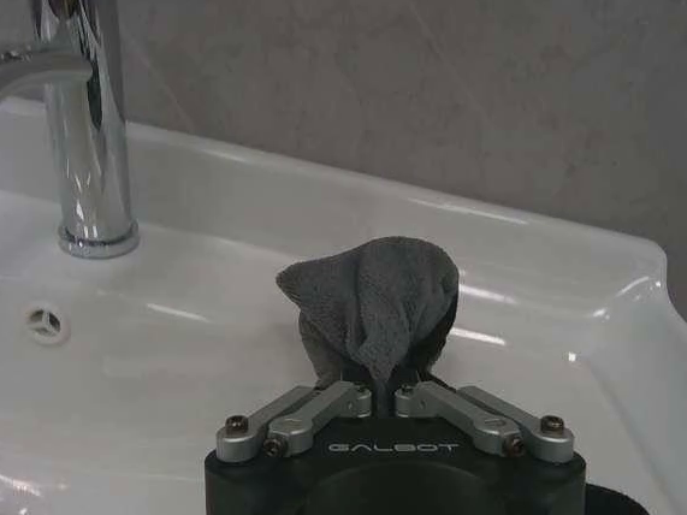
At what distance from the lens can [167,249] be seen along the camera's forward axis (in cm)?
33.9

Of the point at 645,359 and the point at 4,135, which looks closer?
the point at 645,359

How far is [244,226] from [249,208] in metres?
0.015

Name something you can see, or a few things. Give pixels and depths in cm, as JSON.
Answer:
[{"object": "grey towel", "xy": [377, 305], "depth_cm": 18.8}, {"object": "tap", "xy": [81, 113], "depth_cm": 26.2}]

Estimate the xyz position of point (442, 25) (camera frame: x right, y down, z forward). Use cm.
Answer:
(6.5, -15.2, 30.8)

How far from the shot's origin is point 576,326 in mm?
336

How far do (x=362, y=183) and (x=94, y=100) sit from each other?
0.176 metres

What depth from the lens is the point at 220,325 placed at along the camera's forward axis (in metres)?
0.287

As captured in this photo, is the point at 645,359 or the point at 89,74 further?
the point at 645,359

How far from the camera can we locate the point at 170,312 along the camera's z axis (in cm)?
28.6

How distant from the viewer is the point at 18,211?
34.4cm

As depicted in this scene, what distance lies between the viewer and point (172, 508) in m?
0.274

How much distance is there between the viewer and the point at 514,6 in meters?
0.303

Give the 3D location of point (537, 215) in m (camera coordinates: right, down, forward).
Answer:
(0.148, -0.032, 0.355)

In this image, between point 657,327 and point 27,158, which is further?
point 27,158

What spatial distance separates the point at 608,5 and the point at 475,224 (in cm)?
16.4

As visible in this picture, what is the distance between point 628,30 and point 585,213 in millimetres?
131

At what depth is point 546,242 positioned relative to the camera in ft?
1.135
